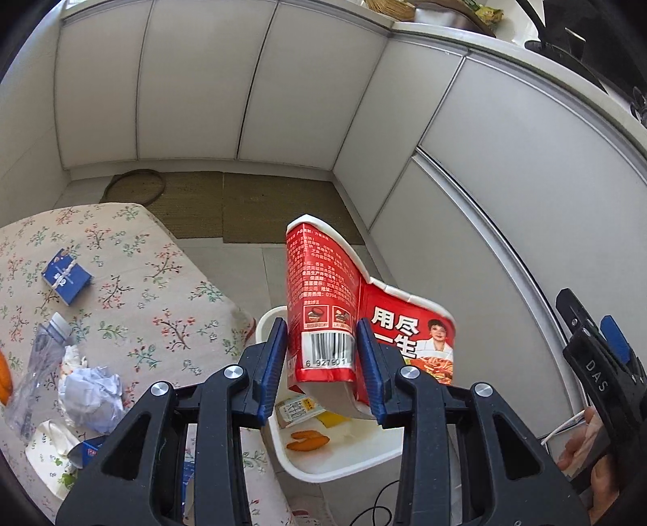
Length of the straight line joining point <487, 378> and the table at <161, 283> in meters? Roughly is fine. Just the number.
0.61
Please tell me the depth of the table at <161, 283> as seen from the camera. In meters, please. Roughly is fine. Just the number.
0.29
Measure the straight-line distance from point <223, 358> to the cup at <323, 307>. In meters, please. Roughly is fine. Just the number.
0.21
